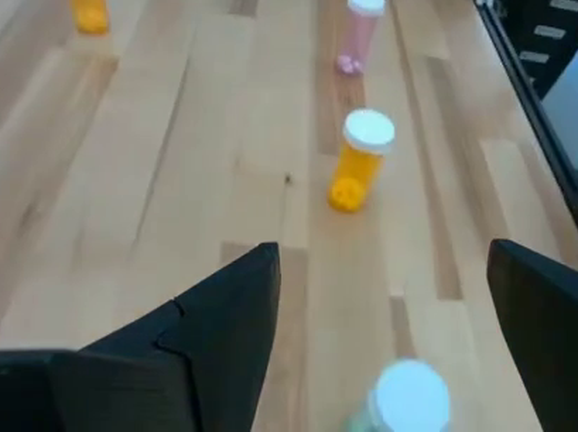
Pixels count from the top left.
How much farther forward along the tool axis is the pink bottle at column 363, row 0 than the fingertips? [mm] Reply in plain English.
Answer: The pink bottle at column 363, row 0: 253 mm.
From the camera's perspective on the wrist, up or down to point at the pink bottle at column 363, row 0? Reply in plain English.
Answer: Up, as the camera sees it.
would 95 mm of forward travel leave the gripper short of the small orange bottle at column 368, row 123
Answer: Yes.
